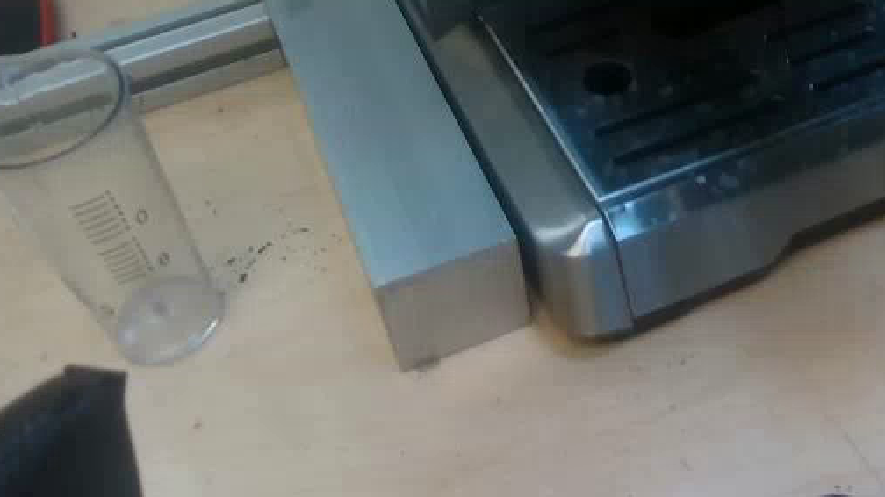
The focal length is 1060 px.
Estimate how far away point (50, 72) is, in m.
0.35
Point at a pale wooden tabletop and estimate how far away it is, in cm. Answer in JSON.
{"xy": [687, 443], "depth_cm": 35.5}
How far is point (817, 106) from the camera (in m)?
0.38
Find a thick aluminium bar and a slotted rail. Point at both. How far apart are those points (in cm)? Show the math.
Thick aluminium bar: pixel (362, 109), depth ≈ 40.3 cm
Slotted rail: pixel (178, 43), depth ≈ 47.5 cm
Offset across the image ≈ 9.9 cm
Depth offset = 47.5 - 40.3 = 7.2 cm
Distance = √(offset across the image² + depth offset²) = √(9.9² + 7.2²) = 12.2 cm
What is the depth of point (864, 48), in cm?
39.2
